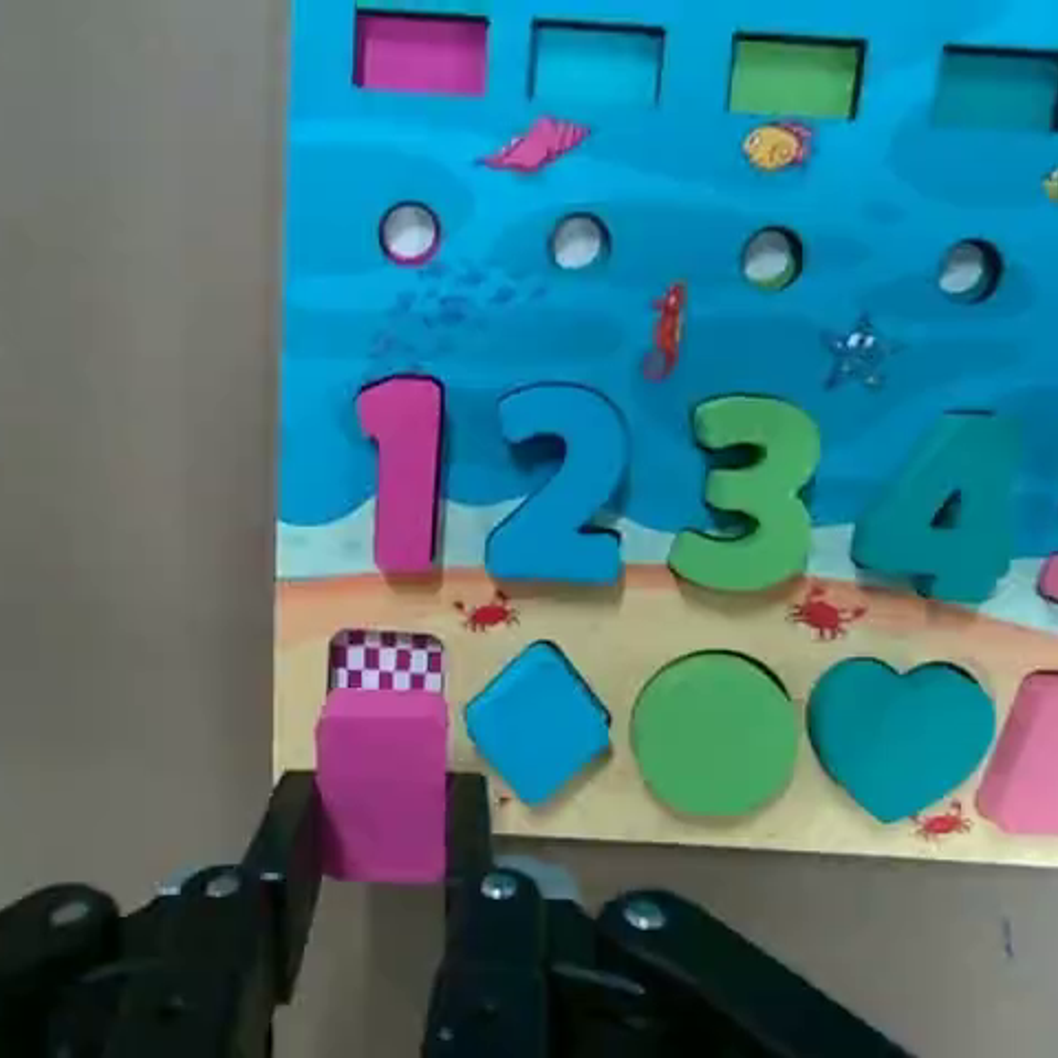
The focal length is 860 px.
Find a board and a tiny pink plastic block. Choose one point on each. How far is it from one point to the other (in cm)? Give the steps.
Board: pixel (704, 494), depth: about 17.2 cm
Tiny pink plastic block: pixel (380, 739), depth: about 14.5 cm
Difference in the image plane: about 7.7 cm
Depth difference = 17.2 - 14.5 = 2.7 cm
Distance = sqrt(difference in the image plane^2 + depth difference^2) = sqrt(7.7^2 + 2.7^2) = 8.2 cm
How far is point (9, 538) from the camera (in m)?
0.182
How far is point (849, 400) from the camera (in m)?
0.169
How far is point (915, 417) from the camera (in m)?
0.170
